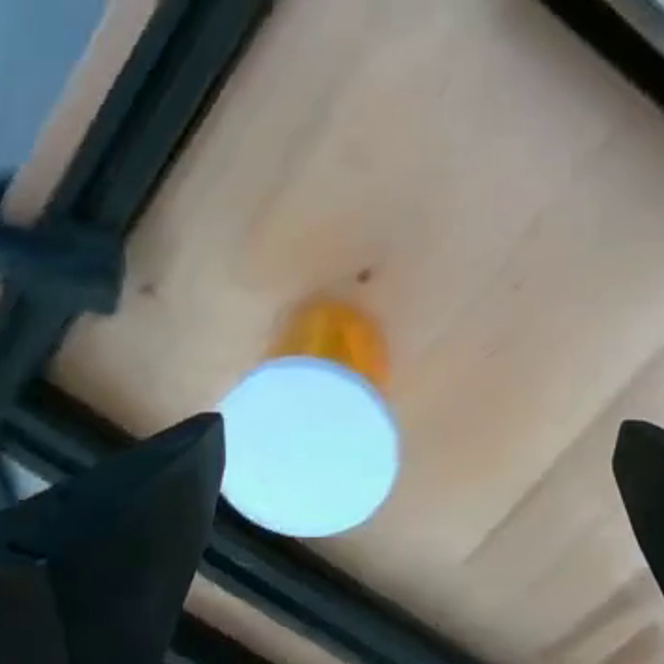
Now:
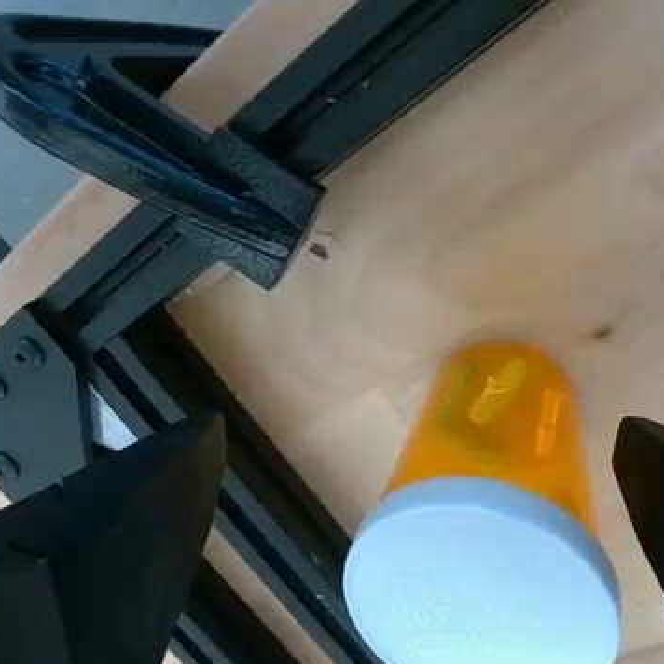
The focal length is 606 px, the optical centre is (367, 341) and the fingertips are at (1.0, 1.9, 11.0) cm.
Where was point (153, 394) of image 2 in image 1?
[63, 446]
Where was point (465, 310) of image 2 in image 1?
[271, 295]
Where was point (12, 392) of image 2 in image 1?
out of view
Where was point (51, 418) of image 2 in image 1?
out of view
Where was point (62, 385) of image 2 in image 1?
out of view
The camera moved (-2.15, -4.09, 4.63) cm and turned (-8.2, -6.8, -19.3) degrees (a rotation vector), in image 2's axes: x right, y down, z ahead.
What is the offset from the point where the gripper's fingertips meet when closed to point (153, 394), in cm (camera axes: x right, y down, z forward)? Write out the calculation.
Same point in image 1: (63, 446)
Lens distortion: small
Without the rotation = (63, 446) rotated by (8.2, 6.8, 19.3) degrees = (146, 268)
Shift in y = 268 - 394 = -126 px
Pixels from centre = 268 - 341 = -73 px
Depth = (focal length · move down - pixels from centre · move ahead) / shift = (606 · (-4.09) - (-73) · 4.63) / (-126) = (-2478.54 - (-337.99)) / (-126) = -2140.55 / (-126) = 17.0 cm
Right of the camera = (x - centre x) · depth / focal length = (153 - 367) · 17.0 / 606 = -6.0 cm
Down from the camera = (y - centre y) · depth / focal length = (394 - 341) · 17.0 / 606 = 1.5 cm
Offset = (right, down, depth) - fingertips = (-6.0, 1.5, 17.0) - (1.0, 1.9, 11.0) = (-7.0, -0.4, 6.0) cm
Between the fingers? no
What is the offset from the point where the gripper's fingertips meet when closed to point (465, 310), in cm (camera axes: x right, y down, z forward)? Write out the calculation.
Same point in image 1: (271, 295)
Lens distortion: small
Without the rotation = (271, 295) rotated by (8.2, 6.8, 19.3) degrees = (377, 191)
Shift in y = 191 - 310 = -119 px
Pixels from centre = 191 - 341 = -150 px
Depth = (focal length · move down - pixels from centre · move ahead) / shift = (606 · (-4.09) - (-150) · 4.63) / (-119) = (-2478.54 - (-694.5)) / (-119) = -1784.04 / (-119) = 15.0 cm
Right of the camera = (x - centre x) · depth / focal length = (465 - 367) · 15.0 / 606 = 2.4 cm
Down from the camera = (y - centre y) · depth / focal length = (310 - 341) · 15.0 / 606 = -0.8 cm
Offset = (right, down, depth) - fingertips = (2.4, -0.8, 15.0) - (1.0, 1.9, 11.0) = (1.4, -2.7, 4.0) cm
Between the fingers? no
